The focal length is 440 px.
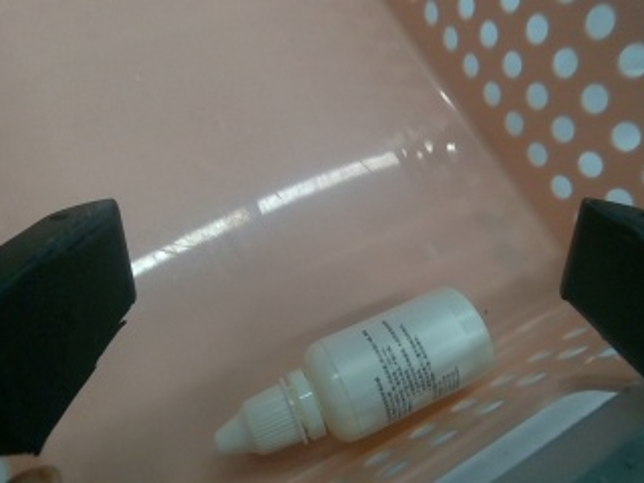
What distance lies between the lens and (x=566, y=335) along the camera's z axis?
152mm

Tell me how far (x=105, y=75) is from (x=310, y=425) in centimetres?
16.3

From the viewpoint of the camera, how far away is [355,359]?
0.125 m

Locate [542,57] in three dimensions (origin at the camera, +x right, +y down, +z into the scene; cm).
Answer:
(7.3, -6.1, 14.4)

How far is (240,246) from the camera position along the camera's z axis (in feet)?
0.538

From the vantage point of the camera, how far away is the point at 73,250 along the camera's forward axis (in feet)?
0.219

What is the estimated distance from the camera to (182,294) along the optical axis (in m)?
0.156

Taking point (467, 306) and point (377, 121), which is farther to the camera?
point (377, 121)

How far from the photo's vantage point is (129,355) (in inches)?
5.82

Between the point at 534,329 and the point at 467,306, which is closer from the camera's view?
the point at 467,306

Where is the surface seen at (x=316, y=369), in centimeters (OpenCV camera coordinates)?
(-0.1, 3.7, 12.8)

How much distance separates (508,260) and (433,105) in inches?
2.92

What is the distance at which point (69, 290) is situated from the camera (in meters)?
0.066

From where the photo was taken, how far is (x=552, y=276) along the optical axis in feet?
0.556

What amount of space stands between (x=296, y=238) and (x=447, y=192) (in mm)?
65

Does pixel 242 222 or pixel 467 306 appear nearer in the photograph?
pixel 467 306

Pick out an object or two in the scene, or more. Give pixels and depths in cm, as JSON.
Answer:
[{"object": "dropper bottle", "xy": [373, 371], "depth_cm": 12.3}]

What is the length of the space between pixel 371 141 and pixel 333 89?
0.099 ft
